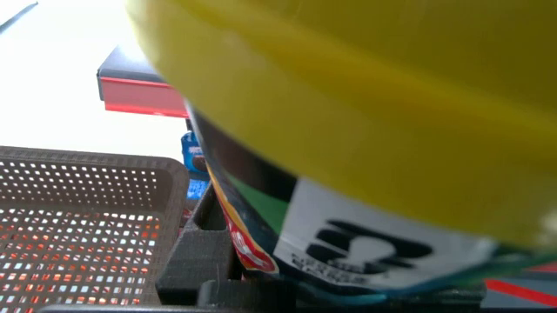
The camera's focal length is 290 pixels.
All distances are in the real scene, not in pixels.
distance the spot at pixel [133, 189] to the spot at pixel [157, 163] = 4.4 cm
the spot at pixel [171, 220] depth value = 28.2 cm
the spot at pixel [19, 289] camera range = 28.5 cm
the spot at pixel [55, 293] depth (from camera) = 29.0 cm
